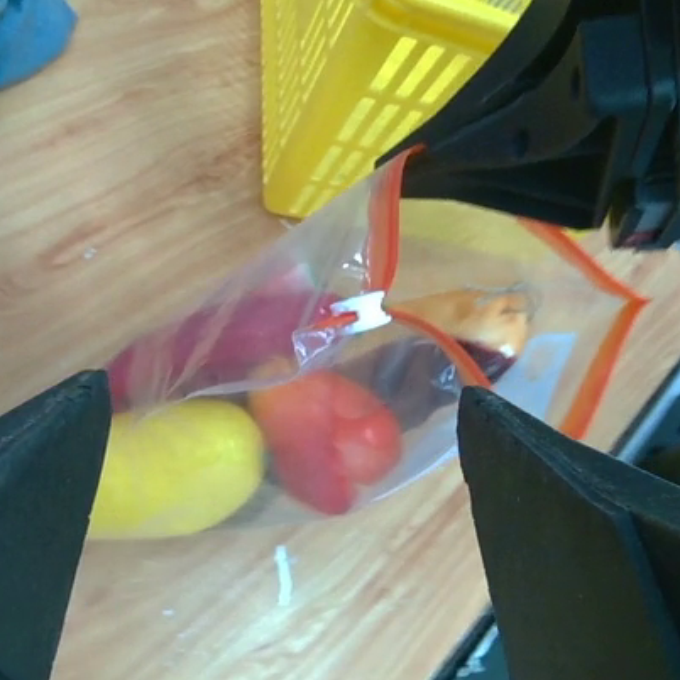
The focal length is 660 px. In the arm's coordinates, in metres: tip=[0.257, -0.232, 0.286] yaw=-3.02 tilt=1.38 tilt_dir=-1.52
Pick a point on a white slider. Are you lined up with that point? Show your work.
White slider: at (362, 310)
Going straight down, the gripper lands at: (142, 524)
Offset right in the picture ~ 0.029 m
Offset up in the picture ~ 0.035 m
Picture right, in the arm's axes = (cos(yaw), sin(yaw)) = (cos(-3.02), sin(-3.02)) = (-0.993, -0.121)
Picture up, in the arm's axes = (-sin(yaw), cos(yaw)) = (0.121, -0.993)
Move = offset right * picture right + offset up * picture up = 0.029 * (-0.993, -0.121) + 0.035 * (0.121, -0.993) = (-0.025, -0.038) m
Target = tip + move = (0.257, -0.232) + (-0.025, -0.038) = (0.232, -0.270) m
Length of the move = sqrt((-0.025)**2 + (-0.038)**2) = 0.045 m
Lined up (within 0.02 m)? 0.045 >= 0.02, so no
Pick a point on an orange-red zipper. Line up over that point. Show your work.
Orange-red zipper: at (384, 239)
Going straight down, the gripper lands at: (142, 524)
Offset right in the picture ~ 0.035 m
Offset up in the picture ~ 0.059 m
Picture right, in the arm's axes = (cos(yaw), sin(yaw)) = (cos(-3.02), sin(-3.02)) = (-0.993, -0.121)
Picture up, in the arm's axes = (-sin(yaw), cos(yaw)) = (0.121, -0.993)
Move = offset right * picture right + offset up * picture up = 0.035 * (-0.993, -0.121) + 0.059 * (0.121, -0.993) = (-0.028, -0.063) m
Target = tip + move = (0.257, -0.232) + (-0.028, -0.063) = (0.229, -0.295) m
Length of the move = sqrt((-0.028)**2 + (-0.063)**2) = 0.069 m
Lined up already (within 0.02 m)? 0.069 >= 0.02, so no
